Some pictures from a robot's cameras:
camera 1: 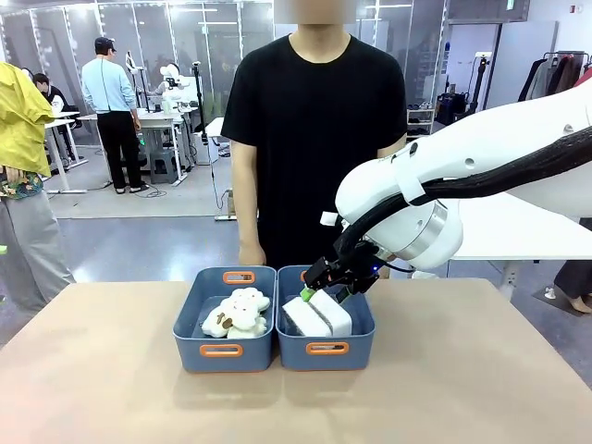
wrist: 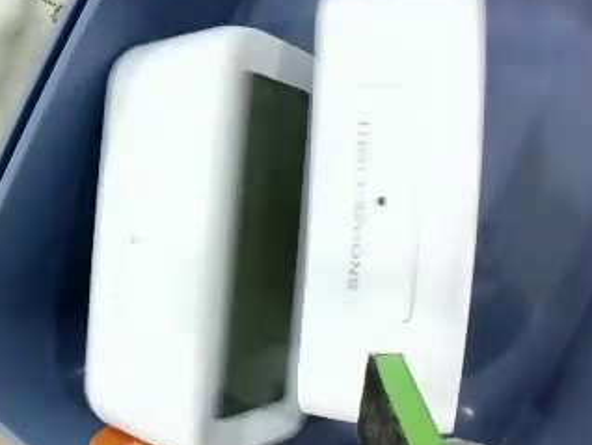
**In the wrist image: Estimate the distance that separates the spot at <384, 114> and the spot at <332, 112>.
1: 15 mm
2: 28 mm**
1

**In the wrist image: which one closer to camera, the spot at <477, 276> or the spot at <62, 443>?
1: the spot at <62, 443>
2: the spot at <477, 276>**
1

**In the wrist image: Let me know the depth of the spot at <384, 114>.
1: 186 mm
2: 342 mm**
1

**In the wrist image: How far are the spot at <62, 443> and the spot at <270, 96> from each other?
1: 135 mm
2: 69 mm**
1

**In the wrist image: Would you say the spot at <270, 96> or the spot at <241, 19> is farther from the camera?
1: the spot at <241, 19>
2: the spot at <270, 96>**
1

